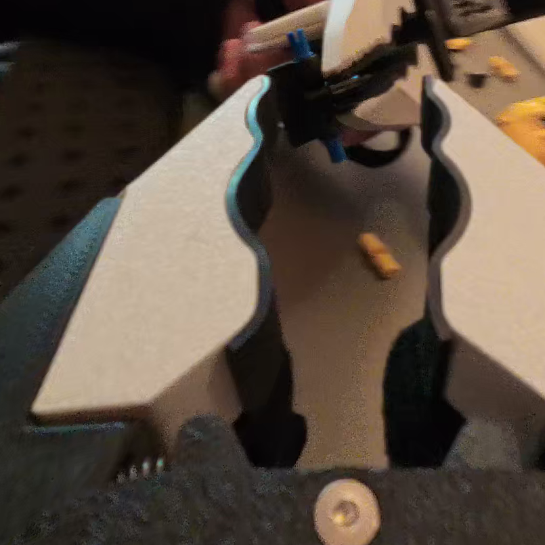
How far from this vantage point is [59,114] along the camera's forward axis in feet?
1.00

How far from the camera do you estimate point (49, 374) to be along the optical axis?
75 millimetres

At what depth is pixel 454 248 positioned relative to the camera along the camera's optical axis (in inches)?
3.20

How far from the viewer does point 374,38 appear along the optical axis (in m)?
0.15

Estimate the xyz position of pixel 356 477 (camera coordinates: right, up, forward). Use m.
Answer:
(0.009, -0.019, 0.058)

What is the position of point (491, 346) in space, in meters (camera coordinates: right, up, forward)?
(0.028, -0.009, 0.069)

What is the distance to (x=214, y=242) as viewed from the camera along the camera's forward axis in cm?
8.8

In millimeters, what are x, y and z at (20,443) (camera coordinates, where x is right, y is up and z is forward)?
(-26, -17, 70)

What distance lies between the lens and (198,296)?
8.1cm

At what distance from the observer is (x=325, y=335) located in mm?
249

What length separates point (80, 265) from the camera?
0.288ft

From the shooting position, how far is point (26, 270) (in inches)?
9.73
